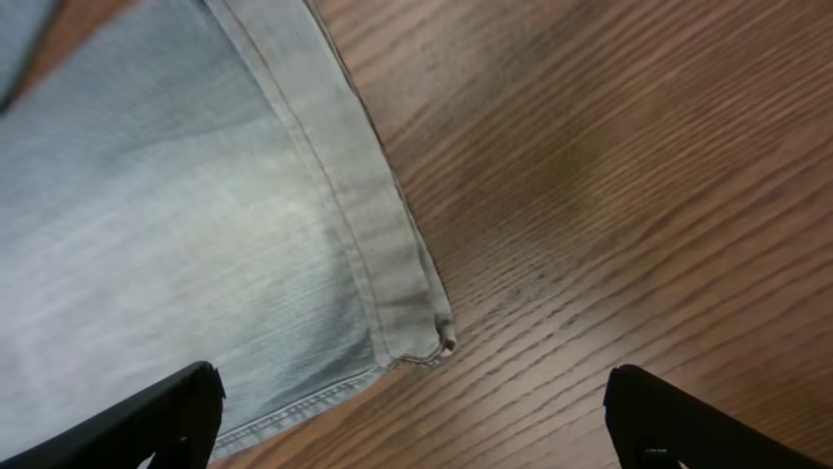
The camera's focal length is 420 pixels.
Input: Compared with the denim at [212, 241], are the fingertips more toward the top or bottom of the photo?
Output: Bottom.
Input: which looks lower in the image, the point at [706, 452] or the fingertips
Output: The point at [706, 452].
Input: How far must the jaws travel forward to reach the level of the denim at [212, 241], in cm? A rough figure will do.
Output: 11 centimetres.
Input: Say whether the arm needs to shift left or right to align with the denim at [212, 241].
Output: Left.
